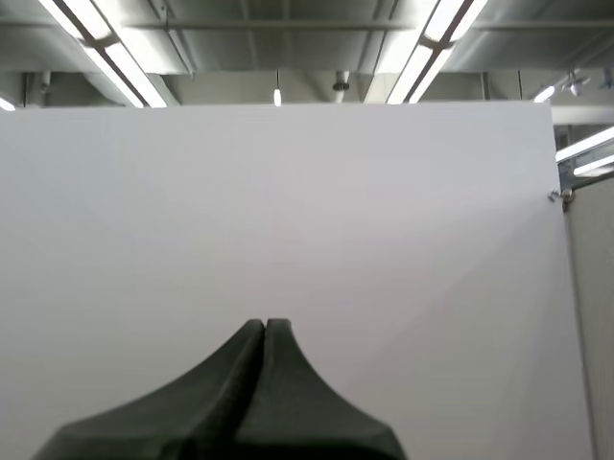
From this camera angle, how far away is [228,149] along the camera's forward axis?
54.5 cm

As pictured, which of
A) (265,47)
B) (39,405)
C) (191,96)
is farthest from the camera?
(191,96)

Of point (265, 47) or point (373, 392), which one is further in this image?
point (265, 47)

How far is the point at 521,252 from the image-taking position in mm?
555

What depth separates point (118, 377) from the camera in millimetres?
515

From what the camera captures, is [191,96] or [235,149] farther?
[191,96]

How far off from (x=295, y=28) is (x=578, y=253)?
2144mm

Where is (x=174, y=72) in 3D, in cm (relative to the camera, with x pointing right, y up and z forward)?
(-98.8, 118.2, 269.8)

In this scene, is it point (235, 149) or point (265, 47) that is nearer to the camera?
point (235, 149)

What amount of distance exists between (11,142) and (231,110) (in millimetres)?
325

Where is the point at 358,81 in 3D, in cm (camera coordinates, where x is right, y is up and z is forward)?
(44.1, 137.0, 333.7)

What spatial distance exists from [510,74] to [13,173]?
3653mm

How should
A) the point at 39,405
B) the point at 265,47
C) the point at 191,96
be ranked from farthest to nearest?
the point at 191,96 → the point at 265,47 → the point at 39,405

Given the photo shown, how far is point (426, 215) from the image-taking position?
0.551 m

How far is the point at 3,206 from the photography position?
53.0 cm

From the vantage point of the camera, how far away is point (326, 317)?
53.3 cm

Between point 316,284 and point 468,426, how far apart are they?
0.298 m

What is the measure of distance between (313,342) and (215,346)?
0.454 feet

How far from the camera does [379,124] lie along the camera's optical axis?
21.95 inches

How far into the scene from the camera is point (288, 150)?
548mm

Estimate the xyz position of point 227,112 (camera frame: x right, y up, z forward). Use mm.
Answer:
(-121, 180, 549)

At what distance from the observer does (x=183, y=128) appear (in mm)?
546

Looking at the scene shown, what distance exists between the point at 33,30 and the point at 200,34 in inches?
37.96
